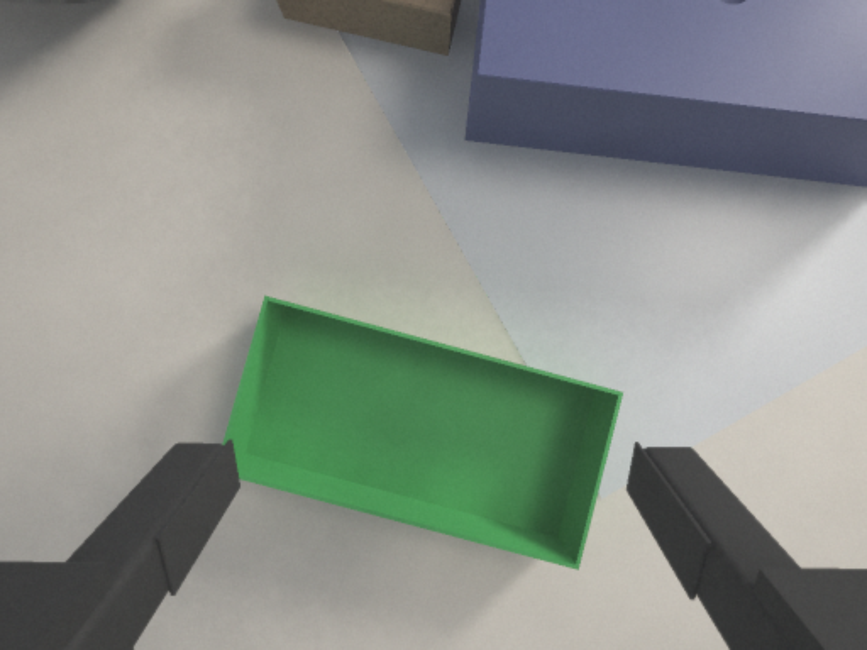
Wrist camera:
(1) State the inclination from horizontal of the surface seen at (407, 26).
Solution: roughly 90°
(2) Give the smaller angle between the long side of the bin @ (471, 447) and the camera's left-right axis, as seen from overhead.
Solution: roughly 15°
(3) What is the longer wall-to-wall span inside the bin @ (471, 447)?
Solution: roughly 14 cm
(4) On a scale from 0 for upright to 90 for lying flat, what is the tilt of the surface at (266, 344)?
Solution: roughly 1°
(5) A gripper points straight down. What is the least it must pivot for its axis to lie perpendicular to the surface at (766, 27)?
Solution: roughly 0°
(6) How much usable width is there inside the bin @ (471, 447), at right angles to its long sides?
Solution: roughly 7 cm
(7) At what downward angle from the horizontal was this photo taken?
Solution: roughly 88°
